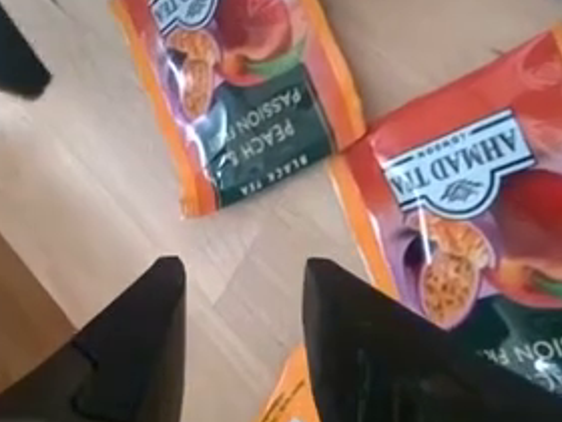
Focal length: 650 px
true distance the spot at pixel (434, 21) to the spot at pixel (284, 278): 80 mm
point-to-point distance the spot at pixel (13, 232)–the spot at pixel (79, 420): 228 mm
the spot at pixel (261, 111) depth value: 176 mm
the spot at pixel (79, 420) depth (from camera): 55 mm
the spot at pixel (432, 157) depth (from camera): 150 mm
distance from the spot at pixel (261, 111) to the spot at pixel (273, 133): 7 mm
